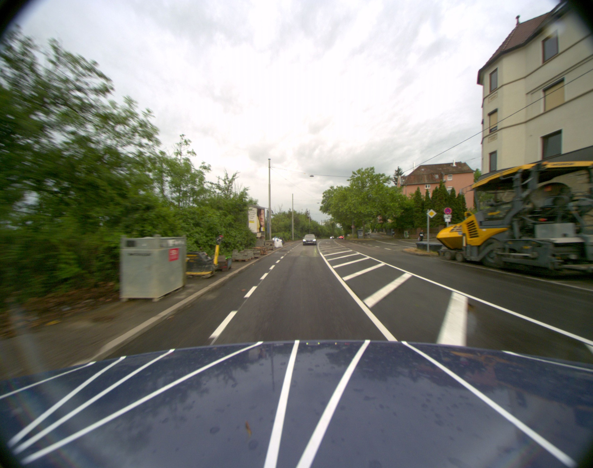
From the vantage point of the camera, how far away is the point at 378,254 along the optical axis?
14862 millimetres

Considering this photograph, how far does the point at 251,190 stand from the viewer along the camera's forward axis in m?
14.7

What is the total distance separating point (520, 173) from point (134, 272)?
12.0m

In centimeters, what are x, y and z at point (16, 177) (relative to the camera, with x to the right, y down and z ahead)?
(-605, -125, 448)

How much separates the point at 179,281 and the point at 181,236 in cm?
420

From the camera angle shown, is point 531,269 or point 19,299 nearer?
point 19,299

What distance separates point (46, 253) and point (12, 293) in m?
0.81

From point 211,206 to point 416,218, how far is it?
31.6 meters

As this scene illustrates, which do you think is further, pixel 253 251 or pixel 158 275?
pixel 253 251

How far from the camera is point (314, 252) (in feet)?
56.5

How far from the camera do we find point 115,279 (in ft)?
17.5

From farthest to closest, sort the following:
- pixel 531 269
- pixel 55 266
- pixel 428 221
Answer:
pixel 428 221
pixel 531 269
pixel 55 266

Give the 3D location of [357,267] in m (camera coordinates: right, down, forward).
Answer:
(2.80, 1.44, 9.75)

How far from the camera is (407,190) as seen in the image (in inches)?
1939

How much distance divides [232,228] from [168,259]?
9630 millimetres

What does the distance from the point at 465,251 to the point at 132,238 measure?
13304mm

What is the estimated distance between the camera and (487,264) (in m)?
8.72

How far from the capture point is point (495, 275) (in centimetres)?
767

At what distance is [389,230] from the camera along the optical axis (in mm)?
55921

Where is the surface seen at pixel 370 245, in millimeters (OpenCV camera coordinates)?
(8121, 1089, 23251)

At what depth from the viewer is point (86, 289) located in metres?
4.57

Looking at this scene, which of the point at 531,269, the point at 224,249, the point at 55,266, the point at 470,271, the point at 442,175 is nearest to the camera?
the point at 55,266

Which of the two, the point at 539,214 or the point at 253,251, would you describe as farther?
the point at 253,251
